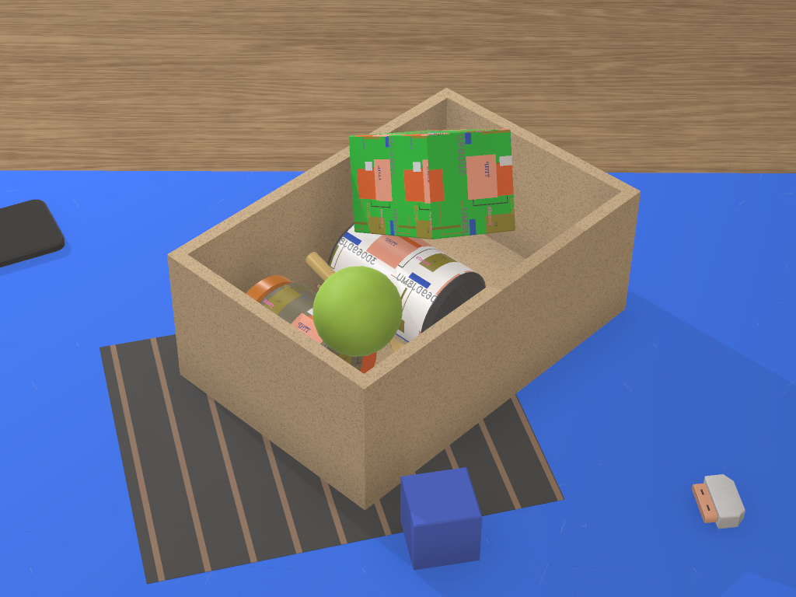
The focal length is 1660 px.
What's the camera depth reading for the surface at (215, 441)? Use millimetres. Leave out the unit. 1223
Estimate the true distance between the surface at (111, 469) and the box near (433, 183). Use millimetres. Leave out the unit. 312
How much is the distance from the plug near (719, 501) to the block near (440, 518)? Use millimetres. Leave out the unit. 207
how far away is the plug near (719, 501) from the camera in this shot
Use millimetres. Leave out the unit. 1166
Find the depth of the surface at (414, 395). Use millimetres. Leave out the unit. 1149
depth from camera for the block near (440, 518)
Use millimetres. Leave out the unit. 1107
